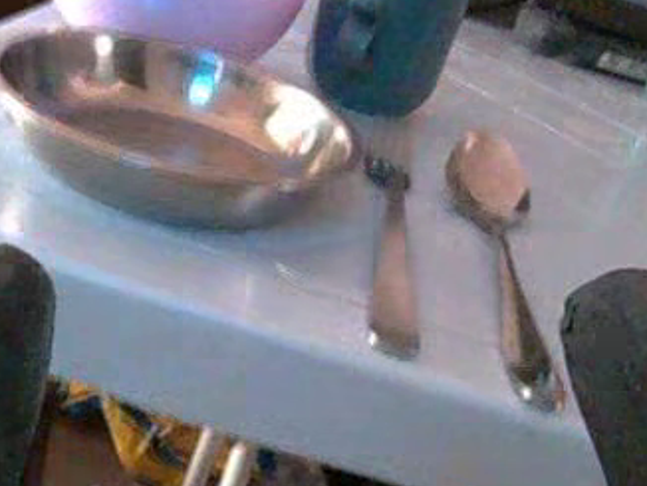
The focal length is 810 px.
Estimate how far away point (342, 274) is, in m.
0.26
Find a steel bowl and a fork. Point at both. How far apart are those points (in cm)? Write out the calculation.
Steel bowl: pixel (181, 135), depth ≈ 32.2 cm
Fork: pixel (393, 308), depth ≈ 25.1 cm
Gap across the image ≈ 9.7 cm
Depth gap = 32.2 - 25.1 = 7.1 cm
Distance = sqrt(gap across the image^2 + depth gap^2) = sqrt(9.7^2 + 7.1^2) = 12.0 cm
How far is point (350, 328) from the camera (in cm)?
23.6
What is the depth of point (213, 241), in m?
0.26
